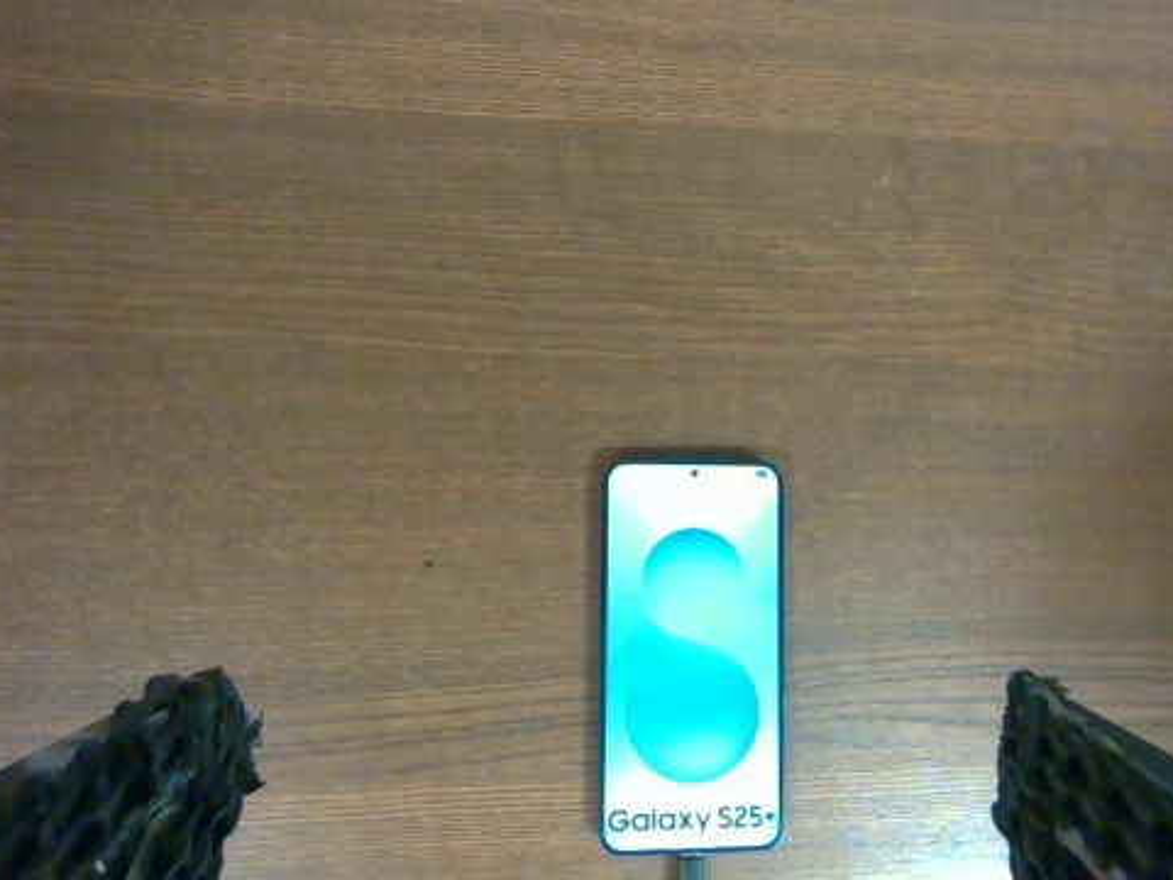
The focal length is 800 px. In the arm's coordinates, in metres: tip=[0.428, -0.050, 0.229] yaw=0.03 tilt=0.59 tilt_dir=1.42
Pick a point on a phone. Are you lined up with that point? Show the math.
Phone: at (695, 512)
Going straight down, the gripper lands at: (569, 591)
Offset right in the image ≈ 0.052 m
Offset up in the image ≈ 0.033 m
Image right, in the arm's axes = (cos(yaw), sin(yaw)) = (cos(0.03), sin(0.03)) = (1.000, 0.030)
Image up, in the arm's axes = (-sin(yaw), cos(yaw)) = (-0.030, 1.000)
Move = offset right * image right + offset up * image up = 0.052 * (1.000, 0.030) + 0.033 * (-0.030, 1.000) = (0.051, 0.035) m
Goal = tip + move = (0.428, -0.050) + (0.051, 0.035) = (0.479, -0.015) m
Length of the move = sqrt(0.051^2 + 0.035^2) = 0.062 m
Lined up (within 0.02 m)? 0.062 >= 0.02, so no
